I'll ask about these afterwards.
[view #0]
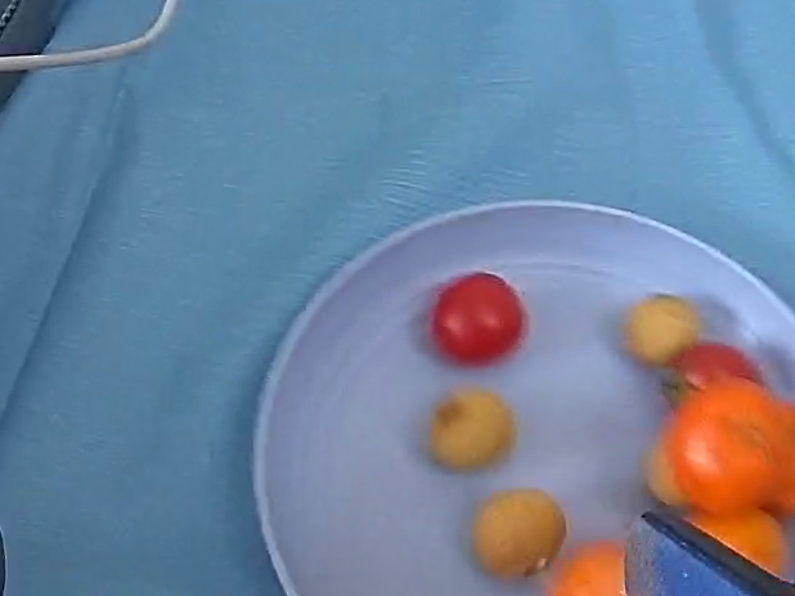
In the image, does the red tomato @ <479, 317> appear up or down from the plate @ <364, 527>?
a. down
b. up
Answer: b
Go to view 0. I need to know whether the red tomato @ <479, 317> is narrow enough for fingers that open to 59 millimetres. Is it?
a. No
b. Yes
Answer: b
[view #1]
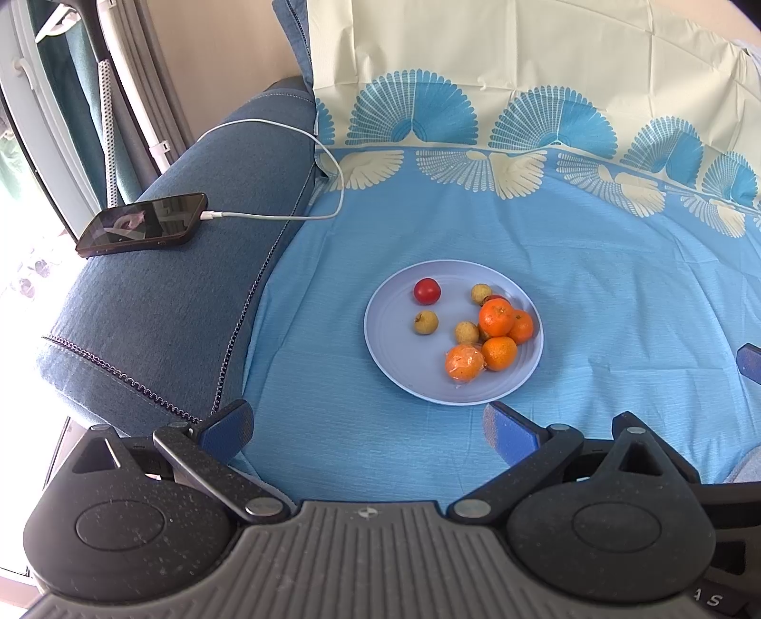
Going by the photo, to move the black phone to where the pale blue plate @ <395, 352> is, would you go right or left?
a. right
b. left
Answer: a
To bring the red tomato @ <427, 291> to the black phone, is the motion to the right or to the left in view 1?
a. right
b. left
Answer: b
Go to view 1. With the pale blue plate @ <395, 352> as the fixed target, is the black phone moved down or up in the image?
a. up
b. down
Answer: b
